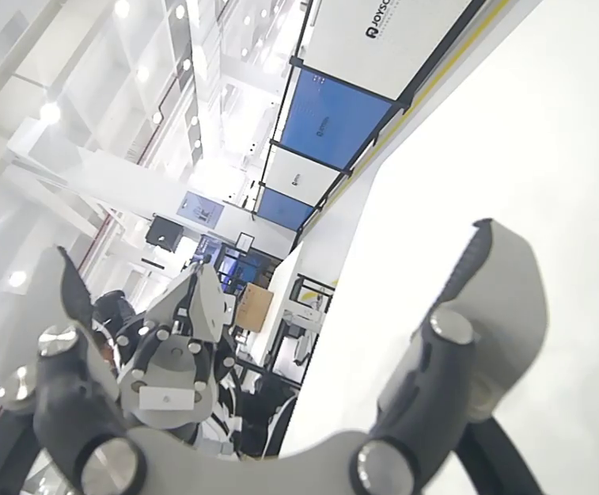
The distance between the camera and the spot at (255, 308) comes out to 2.17 metres.
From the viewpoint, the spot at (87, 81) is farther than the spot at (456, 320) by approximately 3.34 metres.
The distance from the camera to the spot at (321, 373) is 0.60 metres.
